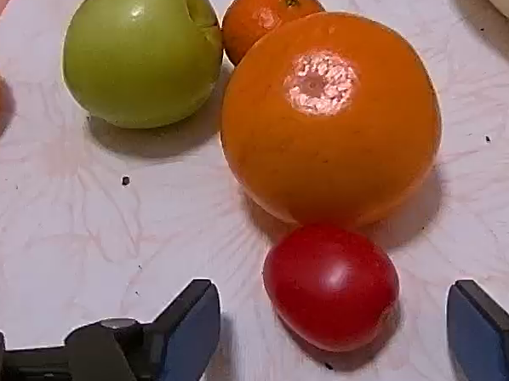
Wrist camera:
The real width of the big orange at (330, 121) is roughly 0.06 m.
